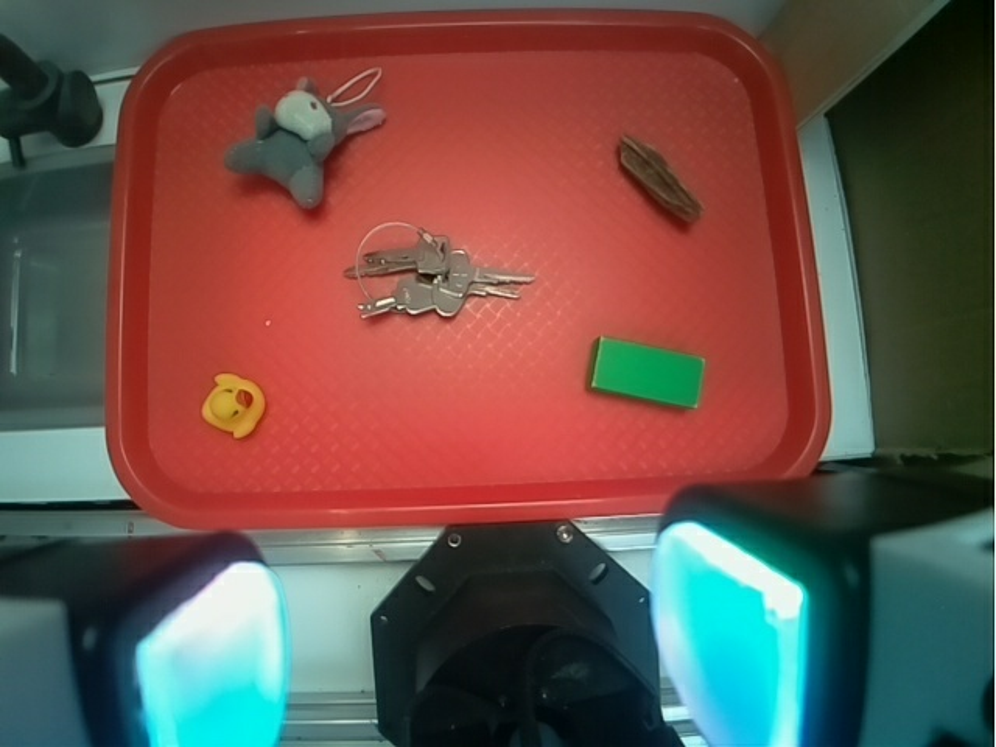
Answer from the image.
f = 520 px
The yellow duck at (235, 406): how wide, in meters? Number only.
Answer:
0.030
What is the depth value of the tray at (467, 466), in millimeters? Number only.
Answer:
294
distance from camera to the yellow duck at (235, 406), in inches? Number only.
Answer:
11.0
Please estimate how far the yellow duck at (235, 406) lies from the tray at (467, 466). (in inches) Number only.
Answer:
5.2
